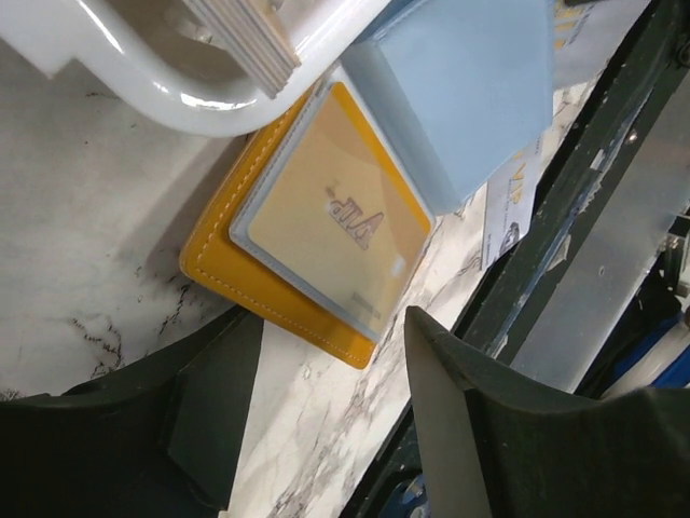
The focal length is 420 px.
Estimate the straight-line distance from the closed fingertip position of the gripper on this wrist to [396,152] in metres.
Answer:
0.064

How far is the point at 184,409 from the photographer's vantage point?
82mm

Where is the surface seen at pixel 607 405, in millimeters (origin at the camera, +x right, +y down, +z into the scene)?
(24, 13, 38)

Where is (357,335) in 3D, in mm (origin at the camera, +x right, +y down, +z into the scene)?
(4, 28, 169)

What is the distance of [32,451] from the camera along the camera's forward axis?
0.157 feet

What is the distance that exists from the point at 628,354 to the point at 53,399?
3.577ft

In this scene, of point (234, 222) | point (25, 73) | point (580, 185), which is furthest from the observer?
point (580, 185)

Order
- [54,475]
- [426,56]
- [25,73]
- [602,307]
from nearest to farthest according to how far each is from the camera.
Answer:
[54,475], [25,73], [426,56], [602,307]

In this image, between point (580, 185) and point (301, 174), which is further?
point (580, 185)

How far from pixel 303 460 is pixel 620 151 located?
1.126 ft

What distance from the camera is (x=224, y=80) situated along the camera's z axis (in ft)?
0.223

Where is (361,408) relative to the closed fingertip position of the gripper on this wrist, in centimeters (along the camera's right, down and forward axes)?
(1.4, 6.4, 9.3)

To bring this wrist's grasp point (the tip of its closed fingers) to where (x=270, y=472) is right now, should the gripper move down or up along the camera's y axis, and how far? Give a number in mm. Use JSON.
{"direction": "down", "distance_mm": 83}

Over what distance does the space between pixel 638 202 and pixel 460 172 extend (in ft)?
1.342

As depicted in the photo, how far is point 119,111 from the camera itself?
0.098m

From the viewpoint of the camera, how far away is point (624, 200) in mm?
423

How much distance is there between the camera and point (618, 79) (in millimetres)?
289

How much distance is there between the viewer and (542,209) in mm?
302

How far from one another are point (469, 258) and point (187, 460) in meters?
0.202

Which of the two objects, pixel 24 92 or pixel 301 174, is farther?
pixel 301 174

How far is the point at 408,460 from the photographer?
0.334m

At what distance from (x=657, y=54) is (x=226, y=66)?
37.2 cm

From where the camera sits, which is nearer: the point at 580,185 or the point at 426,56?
the point at 426,56

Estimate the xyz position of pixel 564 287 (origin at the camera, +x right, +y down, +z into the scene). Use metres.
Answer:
(0.212, 0.023, 0.411)

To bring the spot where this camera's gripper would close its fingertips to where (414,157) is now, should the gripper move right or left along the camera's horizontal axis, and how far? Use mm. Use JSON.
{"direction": "right", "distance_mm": 31}

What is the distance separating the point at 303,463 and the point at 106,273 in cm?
15.9

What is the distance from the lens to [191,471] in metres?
0.086
